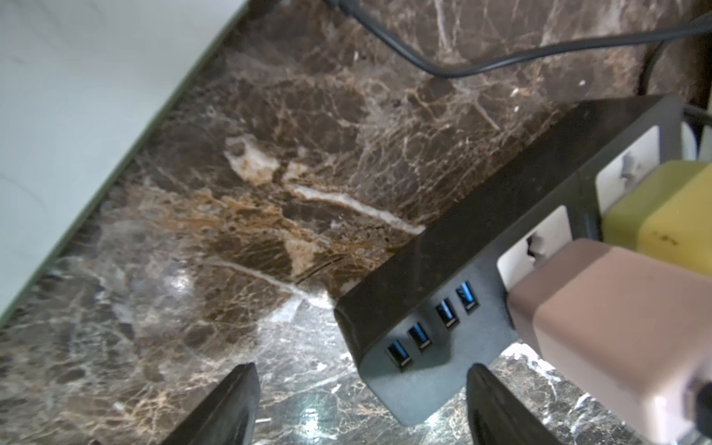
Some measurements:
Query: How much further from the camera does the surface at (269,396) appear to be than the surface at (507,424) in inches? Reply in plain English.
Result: The surface at (269,396) sits deeper in the scene than the surface at (507,424), by 1.9 inches.
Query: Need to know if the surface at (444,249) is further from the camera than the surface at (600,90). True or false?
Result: false
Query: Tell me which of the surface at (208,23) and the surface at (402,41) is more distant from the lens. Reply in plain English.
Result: Out of the surface at (208,23) and the surface at (402,41), the one further from the camera is the surface at (402,41).
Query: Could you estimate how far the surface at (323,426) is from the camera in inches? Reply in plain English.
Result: Along the camera's viewing axis, the surface at (323,426) is 5.2 inches out.
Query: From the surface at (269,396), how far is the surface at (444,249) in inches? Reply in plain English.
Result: The real-world distance between the surface at (269,396) and the surface at (444,249) is approximately 3.8 inches.
